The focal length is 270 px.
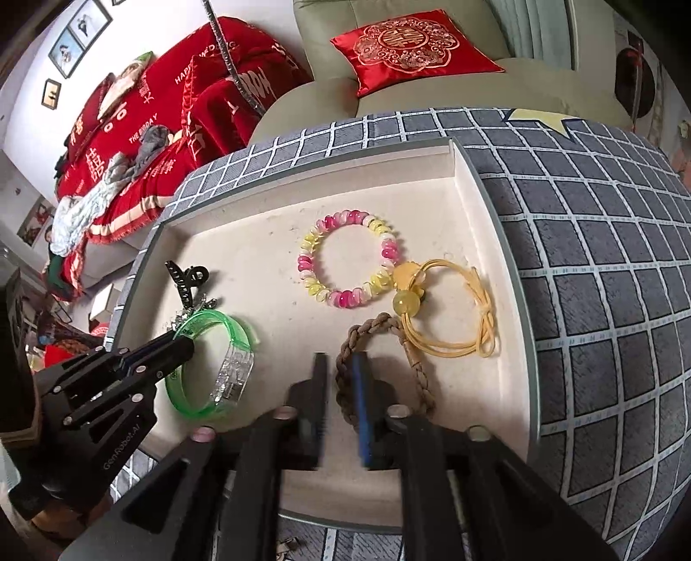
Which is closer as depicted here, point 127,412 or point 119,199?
point 127,412

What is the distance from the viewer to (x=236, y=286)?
19.0 cm

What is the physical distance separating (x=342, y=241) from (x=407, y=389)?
4.02 inches

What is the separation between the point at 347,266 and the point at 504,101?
53.6 centimetres

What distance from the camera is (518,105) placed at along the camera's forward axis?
13.25 inches

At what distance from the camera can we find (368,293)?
0.144 meters

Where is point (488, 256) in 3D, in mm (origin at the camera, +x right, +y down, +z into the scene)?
(81, -20, 126)

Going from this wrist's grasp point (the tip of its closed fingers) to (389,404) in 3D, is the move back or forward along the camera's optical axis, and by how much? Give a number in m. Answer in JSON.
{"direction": "back", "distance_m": 0.048}

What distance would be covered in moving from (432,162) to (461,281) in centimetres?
9.2

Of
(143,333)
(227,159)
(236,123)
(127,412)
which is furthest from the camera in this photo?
(236,123)

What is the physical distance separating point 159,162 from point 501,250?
4.255 feet

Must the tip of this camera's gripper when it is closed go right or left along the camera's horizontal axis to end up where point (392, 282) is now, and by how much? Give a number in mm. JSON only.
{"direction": "right", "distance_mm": 29}

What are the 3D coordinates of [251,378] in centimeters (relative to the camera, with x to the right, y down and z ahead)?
(-5.2, 5.0, 14.9)

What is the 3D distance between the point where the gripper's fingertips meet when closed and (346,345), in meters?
0.012

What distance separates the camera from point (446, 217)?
6.27 inches

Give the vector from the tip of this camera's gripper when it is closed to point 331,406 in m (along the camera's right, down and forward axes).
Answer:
(-0.004, 0.020, -0.002)

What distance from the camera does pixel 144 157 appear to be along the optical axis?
0.977 metres

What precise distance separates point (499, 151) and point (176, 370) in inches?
12.42

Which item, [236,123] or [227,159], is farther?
[236,123]

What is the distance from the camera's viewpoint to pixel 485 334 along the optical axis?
11.6cm

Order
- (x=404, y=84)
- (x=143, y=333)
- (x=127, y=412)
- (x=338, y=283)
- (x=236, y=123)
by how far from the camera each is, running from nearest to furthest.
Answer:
(x=127, y=412), (x=338, y=283), (x=143, y=333), (x=404, y=84), (x=236, y=123)

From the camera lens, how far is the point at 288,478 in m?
0.115

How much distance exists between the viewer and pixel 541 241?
0.130 meters

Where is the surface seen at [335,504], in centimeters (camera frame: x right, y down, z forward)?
(-0.1, 10.5, 10.3)

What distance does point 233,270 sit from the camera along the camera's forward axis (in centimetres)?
19.9

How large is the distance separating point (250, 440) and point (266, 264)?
0.478ft

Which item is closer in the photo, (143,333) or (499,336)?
(499,336)
